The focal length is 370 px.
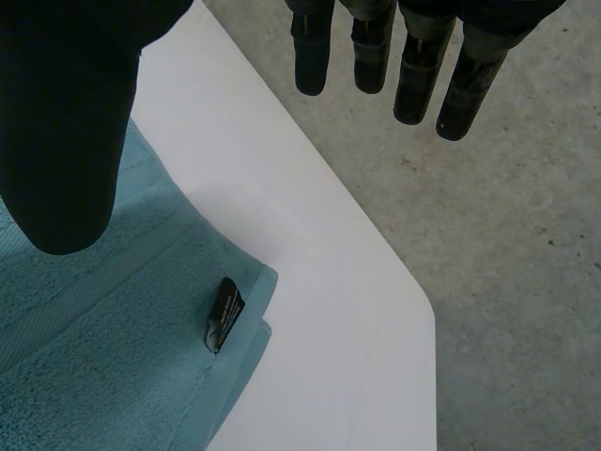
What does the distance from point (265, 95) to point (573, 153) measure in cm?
46.2

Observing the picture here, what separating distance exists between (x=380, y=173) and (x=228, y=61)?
299 mm

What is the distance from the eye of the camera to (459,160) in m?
0.568

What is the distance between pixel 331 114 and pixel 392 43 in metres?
0.138

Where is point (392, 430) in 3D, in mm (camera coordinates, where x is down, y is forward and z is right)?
(199, 350, 91)

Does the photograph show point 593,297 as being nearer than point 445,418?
Yes

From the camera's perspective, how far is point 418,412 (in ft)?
1.326

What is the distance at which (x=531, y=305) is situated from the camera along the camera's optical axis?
0.604 metres

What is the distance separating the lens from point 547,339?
0.613 m

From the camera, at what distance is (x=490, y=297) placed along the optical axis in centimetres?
62.1

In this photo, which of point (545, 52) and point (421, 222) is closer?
point (545, 52)

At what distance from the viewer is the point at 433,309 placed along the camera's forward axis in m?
0.660

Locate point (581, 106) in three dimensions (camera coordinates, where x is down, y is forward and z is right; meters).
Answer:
(-0.157, 0.497, 0.386)

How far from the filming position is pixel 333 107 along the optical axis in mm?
603

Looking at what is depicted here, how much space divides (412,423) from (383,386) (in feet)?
0.175

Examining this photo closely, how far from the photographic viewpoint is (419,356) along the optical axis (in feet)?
1.586
